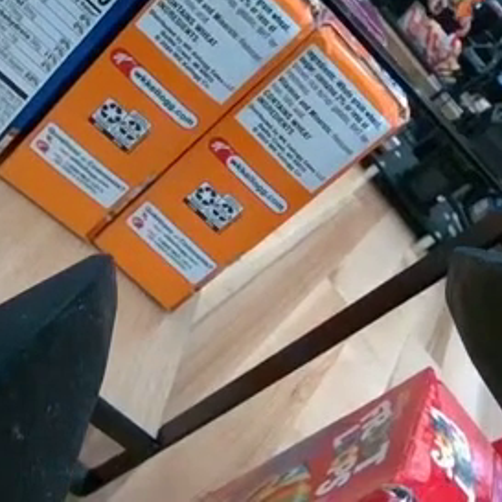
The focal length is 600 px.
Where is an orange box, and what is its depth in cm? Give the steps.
Pixel: (217, 30)
Edges: (114, 39), (209, 126)
Span in the image = √((209 − 114)² + (126 − 39)²) = 129 px
Actual span ≈ 4.0 cm
Distance = focal length × actual span / span in the image = 600 × 4.0 / 129 = 18.6 cm
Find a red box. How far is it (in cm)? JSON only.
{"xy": [407, 453], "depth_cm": 16.0}
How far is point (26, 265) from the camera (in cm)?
20.2
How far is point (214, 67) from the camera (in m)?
0.179
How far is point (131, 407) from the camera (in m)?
0.200
